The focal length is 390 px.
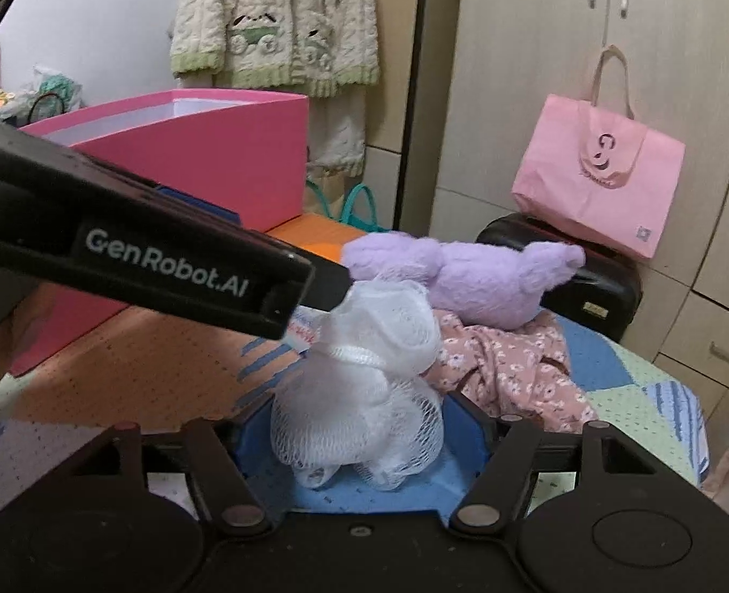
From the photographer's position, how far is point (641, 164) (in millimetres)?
598

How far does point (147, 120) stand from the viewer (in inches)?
14.39

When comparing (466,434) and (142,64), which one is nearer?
(466,434)

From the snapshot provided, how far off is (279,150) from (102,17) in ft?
4.314

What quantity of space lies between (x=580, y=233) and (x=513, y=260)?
2.132ft

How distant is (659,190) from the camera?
580 mm

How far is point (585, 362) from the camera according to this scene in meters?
0.220

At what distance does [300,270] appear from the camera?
0.093 m

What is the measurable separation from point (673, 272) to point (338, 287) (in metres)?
0.924

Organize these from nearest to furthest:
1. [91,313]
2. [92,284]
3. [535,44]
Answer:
[92,284]
[91,313]
[535,44]

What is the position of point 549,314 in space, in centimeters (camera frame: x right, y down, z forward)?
(9.8, 0.9, 19.6)

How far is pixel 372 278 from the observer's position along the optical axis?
0.581ft

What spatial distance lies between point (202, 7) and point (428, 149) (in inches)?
27.09

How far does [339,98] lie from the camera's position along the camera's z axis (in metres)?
1.073

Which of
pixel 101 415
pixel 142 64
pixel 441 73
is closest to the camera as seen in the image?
pixel 101 415

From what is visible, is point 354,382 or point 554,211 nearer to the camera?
point 354,382

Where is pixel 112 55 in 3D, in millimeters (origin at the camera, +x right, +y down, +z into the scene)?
(-873, -852, 995)

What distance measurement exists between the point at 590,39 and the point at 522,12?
0.166 metres

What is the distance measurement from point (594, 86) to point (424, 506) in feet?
2.903

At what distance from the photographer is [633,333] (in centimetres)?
82.6

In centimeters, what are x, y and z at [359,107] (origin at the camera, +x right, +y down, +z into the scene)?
(-1.2, -57.4, 111.6)

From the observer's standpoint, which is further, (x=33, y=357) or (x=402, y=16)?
(x=402, y=16)

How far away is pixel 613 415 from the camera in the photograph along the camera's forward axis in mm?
183
